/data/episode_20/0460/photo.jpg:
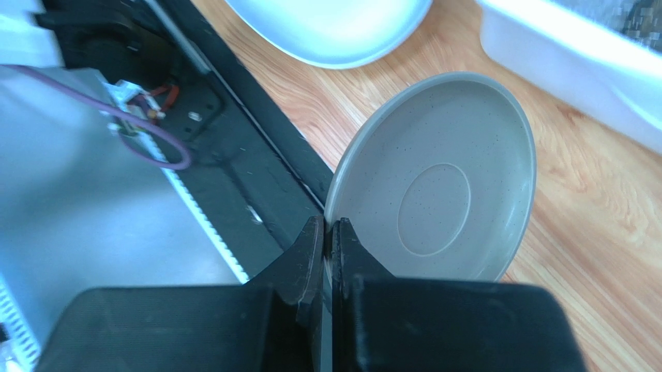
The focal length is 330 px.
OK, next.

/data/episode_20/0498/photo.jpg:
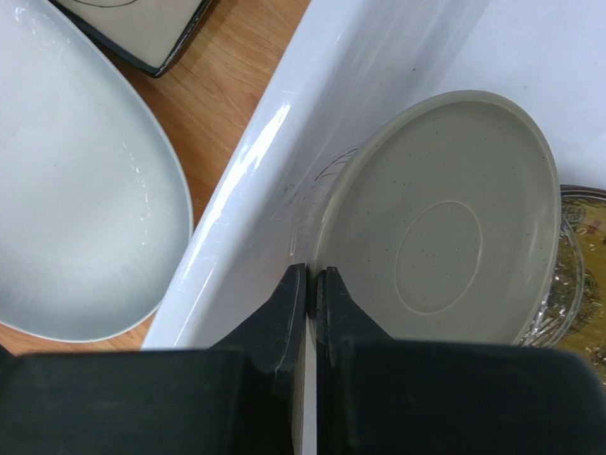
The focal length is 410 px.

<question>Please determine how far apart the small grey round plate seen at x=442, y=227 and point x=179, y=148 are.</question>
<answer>Approximately 18.7 cm.</answer>
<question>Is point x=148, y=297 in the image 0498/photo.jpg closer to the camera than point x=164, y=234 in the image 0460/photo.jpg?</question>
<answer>Yep.</answer>
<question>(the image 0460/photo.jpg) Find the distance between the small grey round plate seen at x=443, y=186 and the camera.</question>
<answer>Approximately 17.2 cm.</answer>
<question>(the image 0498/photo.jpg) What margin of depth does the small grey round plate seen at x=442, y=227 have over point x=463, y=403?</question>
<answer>Approximately 13.9 cm.</answer>
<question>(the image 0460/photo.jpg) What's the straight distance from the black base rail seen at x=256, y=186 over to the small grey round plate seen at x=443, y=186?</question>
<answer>Approximately 25.7 cm.</answer>
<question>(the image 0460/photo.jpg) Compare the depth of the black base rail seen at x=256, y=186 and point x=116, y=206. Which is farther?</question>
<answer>Point x=116, y=206.</answer>
